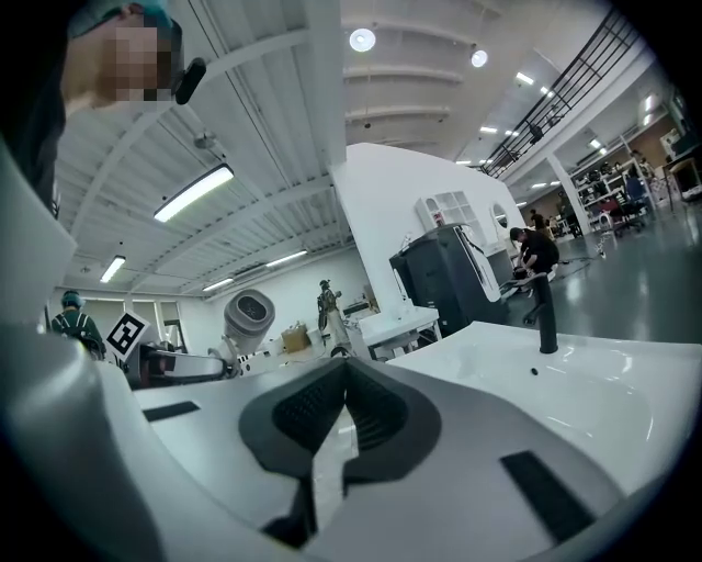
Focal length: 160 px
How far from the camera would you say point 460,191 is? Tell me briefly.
The picture puts point 460,191 at a depth of 8.5 ft.
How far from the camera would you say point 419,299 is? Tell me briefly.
The picture puts point 419,299 at a depth of 5.4 ft.
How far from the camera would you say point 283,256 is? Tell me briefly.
The picture puts point 283,256 at a depth of 13.9 ft.
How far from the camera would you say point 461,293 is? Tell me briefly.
The picture puts point 461,293 at a depth of 4.0 ft.
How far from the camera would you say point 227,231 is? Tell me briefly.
The picture puts point 227,231 at a depth of 7.7 ft.
